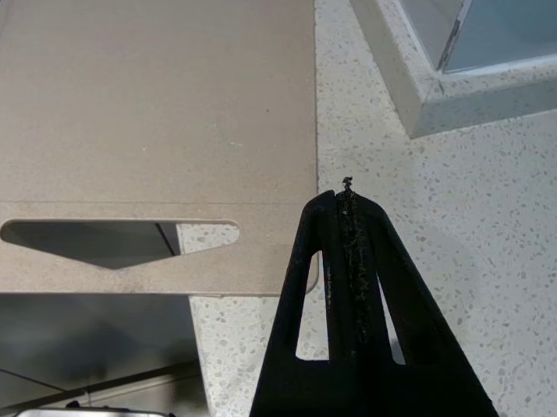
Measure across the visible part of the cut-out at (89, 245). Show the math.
Real size ~ 13.4 cm
Opposite edges: (16, 245), (224, 245)
Apparent size = 224 - 16 = 208 px
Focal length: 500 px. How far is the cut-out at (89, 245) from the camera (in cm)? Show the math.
Depth = focal length * real size / apparent size = 500 * 13.4 / 208 = 32.2 cm
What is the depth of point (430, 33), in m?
0.311
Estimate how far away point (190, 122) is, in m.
0.342
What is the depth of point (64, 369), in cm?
85.7
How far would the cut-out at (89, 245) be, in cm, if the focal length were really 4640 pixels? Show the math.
Depth = focal length * real size / apparent size = 4640 * 13.4 / 208 = 298.9 cm
